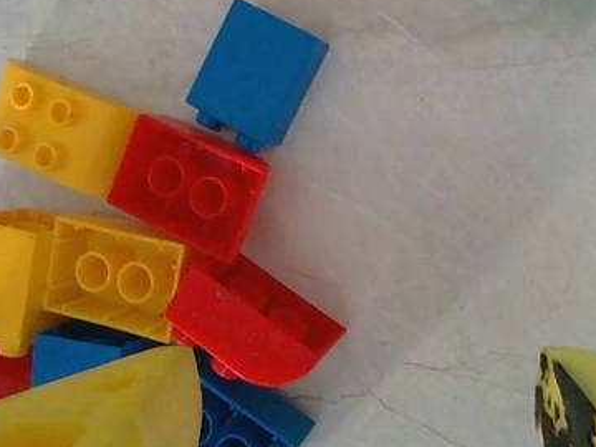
To make the centring error on the red lego at (182, 179) worse, should the camera be rotated left or right? Answer: Right.
To push the red lego at (182, 179) away from the gripper, which side of it should your hand go on, left or right, as seen from the camera? Answer: Right.
